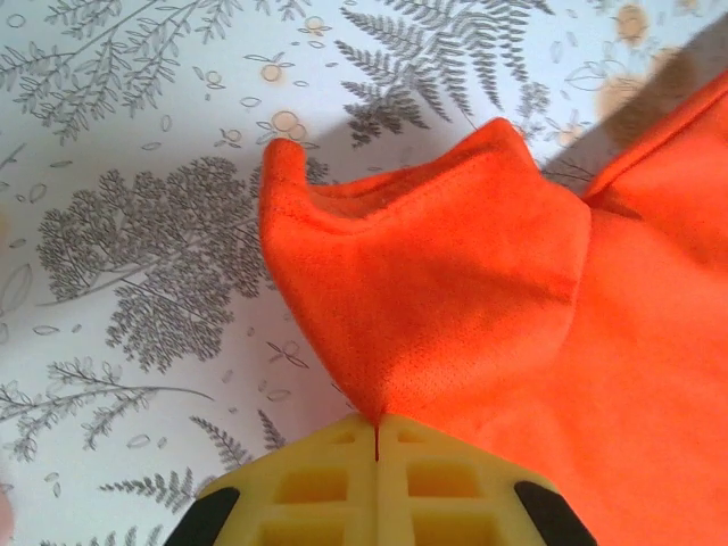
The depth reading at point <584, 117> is 24 cm.
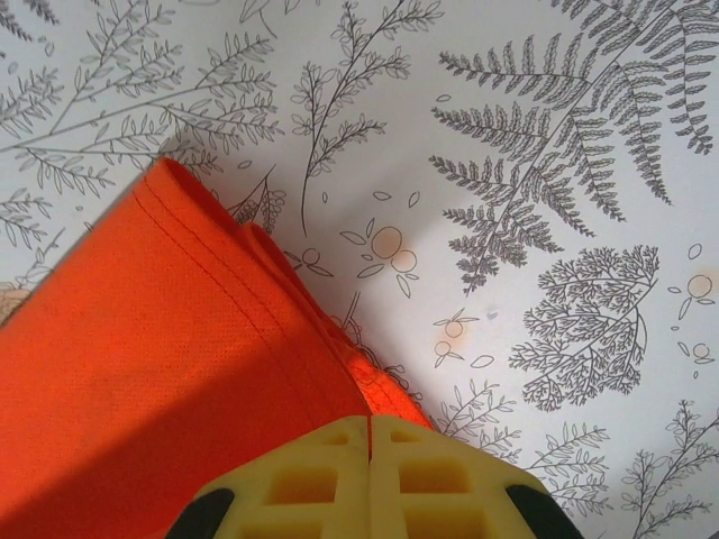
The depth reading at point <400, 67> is 16 cm.
